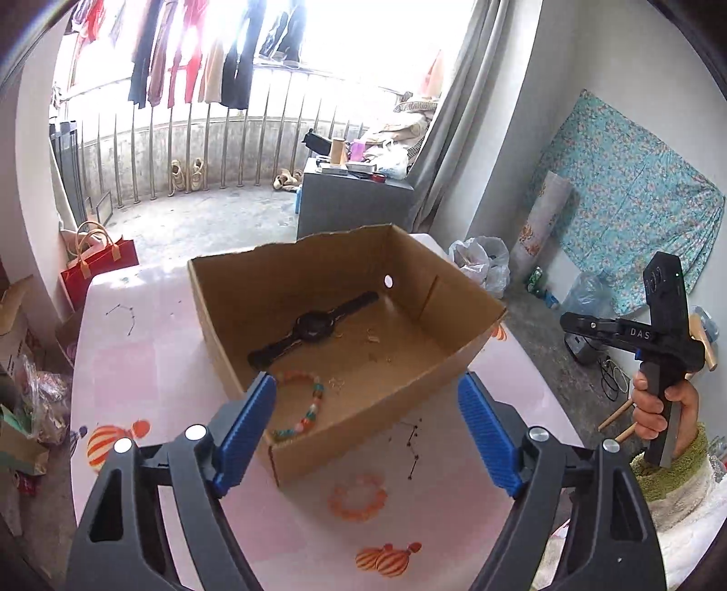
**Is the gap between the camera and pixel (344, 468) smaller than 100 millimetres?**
no

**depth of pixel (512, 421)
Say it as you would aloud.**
seventy-seven millimetres

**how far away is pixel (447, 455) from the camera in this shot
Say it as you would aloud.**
two hundred fifty-two millimetres

